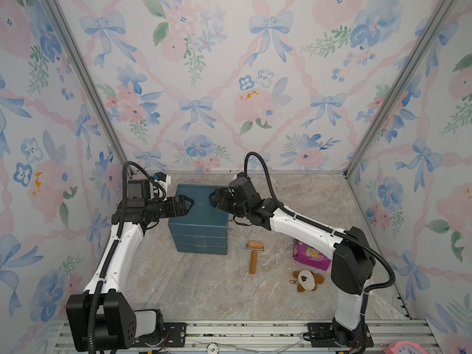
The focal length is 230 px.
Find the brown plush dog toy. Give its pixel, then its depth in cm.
(307, 281), 84.2 cm
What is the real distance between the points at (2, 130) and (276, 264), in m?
0.92
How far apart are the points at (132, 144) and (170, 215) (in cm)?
59.5
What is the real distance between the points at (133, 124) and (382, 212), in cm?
118.5
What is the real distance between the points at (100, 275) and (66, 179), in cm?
49.9
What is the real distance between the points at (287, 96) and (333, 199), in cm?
53.9
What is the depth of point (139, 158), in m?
1.20
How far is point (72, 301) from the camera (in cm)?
40.2
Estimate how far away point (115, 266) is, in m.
0.46
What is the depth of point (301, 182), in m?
1.20
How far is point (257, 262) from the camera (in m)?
0.92
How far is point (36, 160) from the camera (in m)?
0.64
